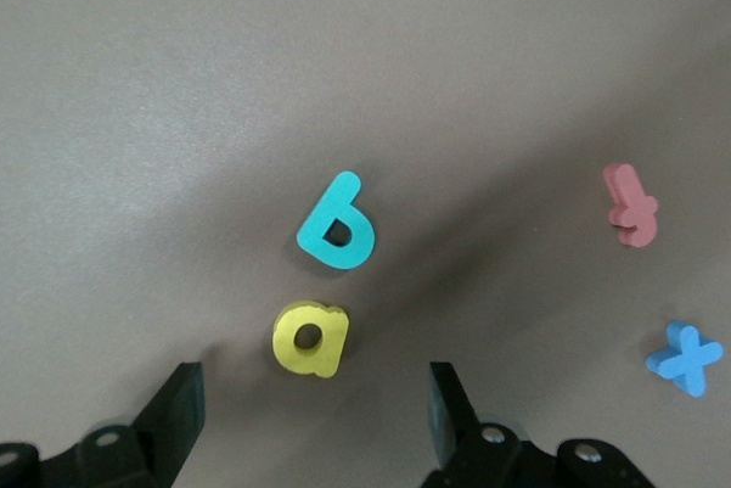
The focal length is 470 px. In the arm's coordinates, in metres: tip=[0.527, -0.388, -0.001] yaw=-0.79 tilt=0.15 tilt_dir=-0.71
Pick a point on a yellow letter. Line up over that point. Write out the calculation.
Yellow letter: at (319, 360)
Spot straight below the gripper: (315, 375)
Error right in the picture ≈ 0.001 m
Error up in the picture ≈ 0.006 m
Picture right, in the arm's axes = (cos(yaw), sin(yaw)) = (cos(-0.79), sin(-0.79)) = (0.704, -0.710)
Picture up, in the arm's axes = (-sin(yaw), cos(yaw)) = (0.710, 0.704)
Move = error right * picture right + error up * picture up = 0.001 * (0.704, -0.710) + 0.006 * (0.710, 0.704) = (0.005, 0.004) m
Goal = tip + move = (0.527, -0.388) + (0.005, 0.004) = (0.532, -0.384) m
Distance to move = sqrt(0.005^2 + 0.004^2) = 0.006 m
Lined up before moving (within 0.02 m)? 0.006 < 0.02, so yes
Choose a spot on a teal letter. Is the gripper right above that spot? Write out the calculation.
Teal letter: at (335, 208)
Spot straight below the gripper: (315, 375)
Error right in the picture ≈ 0.008 m
Error up in the picture ≈ 0.059 m
Picture right, in the arm's axes = (cos(yaw), sin(yaw)) = (cos(-0.79), sin(-0.79)) = (0.704, -0.710)
Picture up, in the arm's axes = (-sin(yaw), cos(yaw)) = (0.710, 0.704)
Move = error right * picture right + error up * picture up = 0.008 * (0.704, -0.710) + 0.059 * (0.710, 0.704) = (0.048, 0.036) m
Goal = tip + move = (0.527, -0.388) + (0.048, 0.036) = (0.575, -0.352) m
Distance to move = sqrt(0.048^2 + 0.036^2) = 0.060 m
Lined up (within 0.02 m)? 0.060 >= 0.02, so no
